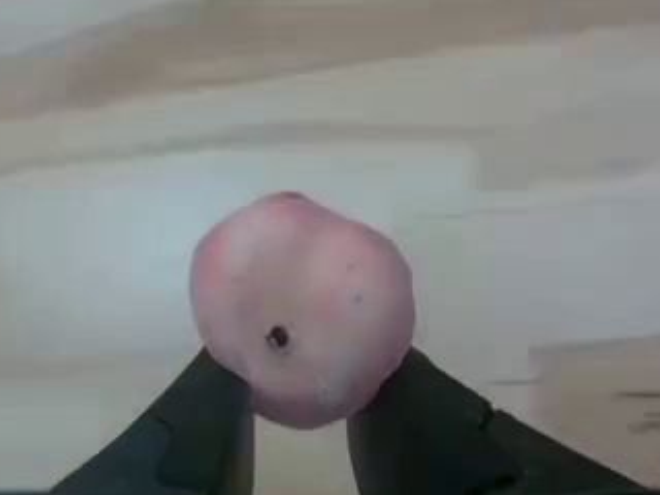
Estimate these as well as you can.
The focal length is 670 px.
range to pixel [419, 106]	7.7 inches
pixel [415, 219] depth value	7.6 inches
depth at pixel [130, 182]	7.7 inches
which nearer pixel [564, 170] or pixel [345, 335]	pixel [345, 335]
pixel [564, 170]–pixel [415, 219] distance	1.7 inches
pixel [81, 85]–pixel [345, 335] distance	6.1 inches
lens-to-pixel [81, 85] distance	7.8 inches
